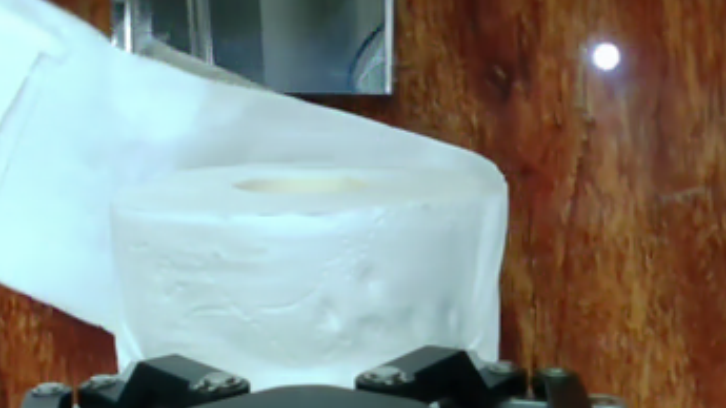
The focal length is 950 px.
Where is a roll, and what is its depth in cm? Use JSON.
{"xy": [304, 268], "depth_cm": 21.9}
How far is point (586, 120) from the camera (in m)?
0.35
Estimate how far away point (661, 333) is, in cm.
35.9
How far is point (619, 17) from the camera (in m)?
0.35
